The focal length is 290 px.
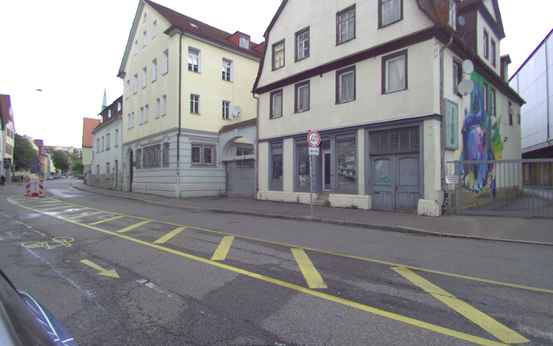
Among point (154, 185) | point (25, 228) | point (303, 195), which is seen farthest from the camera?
point (154, 185)

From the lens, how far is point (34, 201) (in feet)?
59.0

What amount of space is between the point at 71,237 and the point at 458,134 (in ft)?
44.7

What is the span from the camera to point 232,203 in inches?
631

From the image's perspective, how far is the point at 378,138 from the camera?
13300 millimetres

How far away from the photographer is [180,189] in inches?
749

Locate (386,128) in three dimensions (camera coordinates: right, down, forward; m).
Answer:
(4.69, -1.74, 11.83)

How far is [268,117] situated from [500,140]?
13529mm

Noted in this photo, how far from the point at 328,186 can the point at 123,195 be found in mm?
16232

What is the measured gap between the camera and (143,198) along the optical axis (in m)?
19.5

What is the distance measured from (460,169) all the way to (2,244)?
13727 mm

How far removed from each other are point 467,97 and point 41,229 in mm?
16821

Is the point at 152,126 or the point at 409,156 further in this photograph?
the point at 152,126

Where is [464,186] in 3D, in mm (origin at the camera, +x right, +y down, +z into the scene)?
(7060, 503, 10561)

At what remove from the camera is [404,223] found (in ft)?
30.0

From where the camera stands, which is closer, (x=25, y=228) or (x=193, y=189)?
(x=25, y=228)

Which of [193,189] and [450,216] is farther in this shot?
[193,189]

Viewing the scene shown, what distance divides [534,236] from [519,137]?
1722 cm

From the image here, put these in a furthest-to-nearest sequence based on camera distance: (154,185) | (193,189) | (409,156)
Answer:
(154,185) → (193,189) → (409,156)

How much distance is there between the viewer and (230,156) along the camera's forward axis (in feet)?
71.7

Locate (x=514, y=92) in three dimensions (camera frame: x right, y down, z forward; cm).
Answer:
(1535, -489, 1823)

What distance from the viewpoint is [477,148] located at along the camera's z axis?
13738mm

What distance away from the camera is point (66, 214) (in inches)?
460
